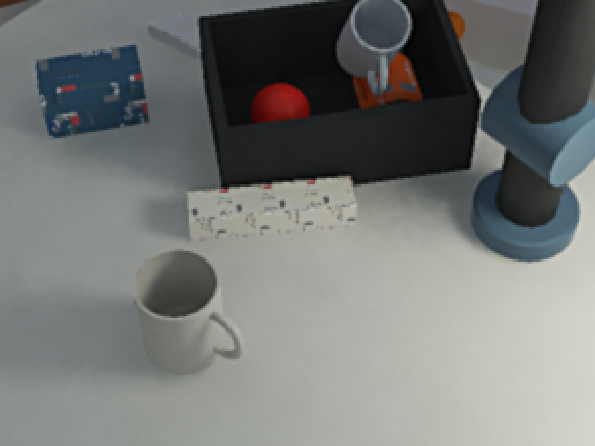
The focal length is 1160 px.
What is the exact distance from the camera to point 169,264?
122.3 centimetres

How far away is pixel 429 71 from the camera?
4.903 ft

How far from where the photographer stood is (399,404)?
121.6 centimetres

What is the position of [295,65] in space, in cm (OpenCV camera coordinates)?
(-0.3, -20.2, 148.5)

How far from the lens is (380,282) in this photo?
131.0 cm

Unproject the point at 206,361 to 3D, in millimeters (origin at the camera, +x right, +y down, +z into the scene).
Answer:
(-97, 147, 1232)

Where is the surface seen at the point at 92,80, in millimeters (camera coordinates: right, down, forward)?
(-250, -174, 1401)

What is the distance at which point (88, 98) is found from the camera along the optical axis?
4.612 feet

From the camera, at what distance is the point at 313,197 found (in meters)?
1.337

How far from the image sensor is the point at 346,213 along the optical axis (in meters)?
1.339

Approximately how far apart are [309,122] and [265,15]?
18.7cm

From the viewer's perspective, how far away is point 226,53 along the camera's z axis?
1.446 m

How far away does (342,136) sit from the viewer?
4.339 ft
